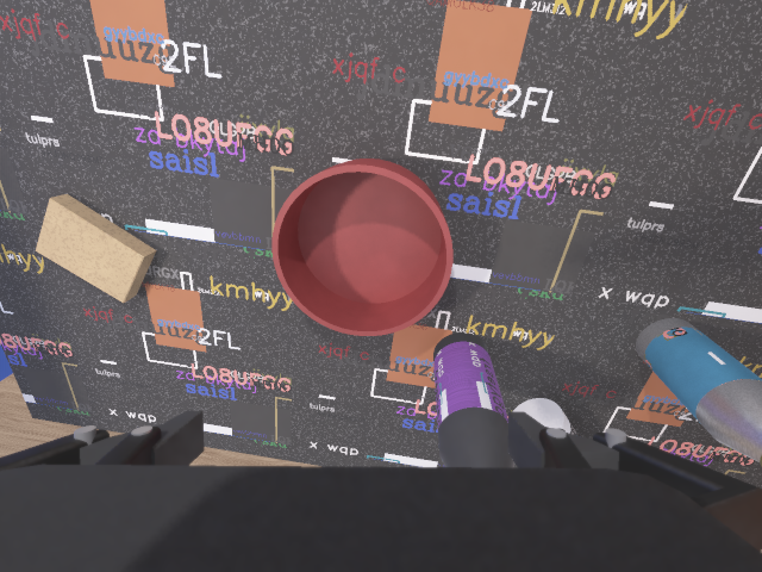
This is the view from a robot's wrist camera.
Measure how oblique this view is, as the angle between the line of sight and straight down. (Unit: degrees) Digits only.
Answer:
26
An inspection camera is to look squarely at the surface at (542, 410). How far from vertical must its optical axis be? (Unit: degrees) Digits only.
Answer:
90
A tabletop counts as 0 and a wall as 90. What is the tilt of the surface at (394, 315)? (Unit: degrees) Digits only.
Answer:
88
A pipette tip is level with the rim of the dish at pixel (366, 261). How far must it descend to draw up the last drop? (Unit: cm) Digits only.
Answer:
4.5
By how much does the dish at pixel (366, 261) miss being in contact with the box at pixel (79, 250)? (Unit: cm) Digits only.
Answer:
13.4
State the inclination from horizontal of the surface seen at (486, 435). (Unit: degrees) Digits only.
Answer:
67
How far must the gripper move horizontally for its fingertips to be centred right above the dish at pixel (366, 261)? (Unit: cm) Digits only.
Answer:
2.2
